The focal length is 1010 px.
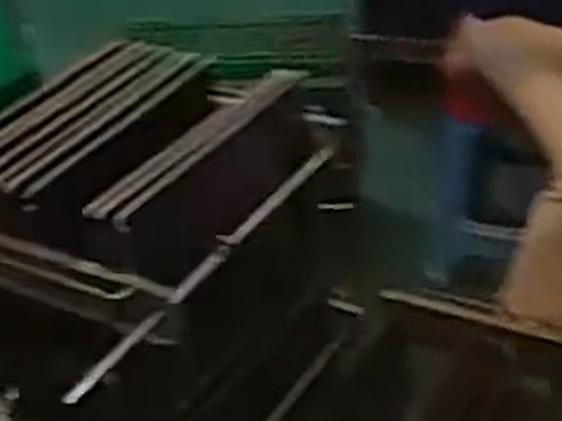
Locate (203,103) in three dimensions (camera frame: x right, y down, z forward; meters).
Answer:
(-0.114, -0.157, 1.486)

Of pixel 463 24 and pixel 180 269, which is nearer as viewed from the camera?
pixel 180 269

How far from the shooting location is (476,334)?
172.6 cm

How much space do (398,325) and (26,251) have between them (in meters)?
0.701

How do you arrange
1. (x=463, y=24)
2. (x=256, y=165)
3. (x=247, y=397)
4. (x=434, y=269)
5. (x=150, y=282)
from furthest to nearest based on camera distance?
(x=434, y=269)
(x=463, y=24)
(x=247, y=397)
(x=256, y=165)
(x=150, y=282)

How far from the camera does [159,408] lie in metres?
1.560

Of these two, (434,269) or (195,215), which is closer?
(195,215)

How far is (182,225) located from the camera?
1.310 meters

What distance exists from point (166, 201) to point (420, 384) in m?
0.677

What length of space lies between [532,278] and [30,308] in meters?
0.807

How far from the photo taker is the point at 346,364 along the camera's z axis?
1781 mm

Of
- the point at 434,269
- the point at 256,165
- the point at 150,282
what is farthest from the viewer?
the point at 434,269

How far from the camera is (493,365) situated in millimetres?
1705

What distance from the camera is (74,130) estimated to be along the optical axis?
1.519m

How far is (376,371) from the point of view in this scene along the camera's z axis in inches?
69.81

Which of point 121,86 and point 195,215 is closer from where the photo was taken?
point 195,215

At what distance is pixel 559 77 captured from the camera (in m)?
2.007

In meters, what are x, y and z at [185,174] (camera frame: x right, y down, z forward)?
(-0.128, -0.048, 1.350)

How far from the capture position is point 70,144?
4.967 ft

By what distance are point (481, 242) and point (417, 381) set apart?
52.8cm

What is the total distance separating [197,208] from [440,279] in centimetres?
116.4

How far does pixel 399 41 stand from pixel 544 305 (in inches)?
43.34

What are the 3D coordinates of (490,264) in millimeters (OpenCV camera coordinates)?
(462, 120, 2241)
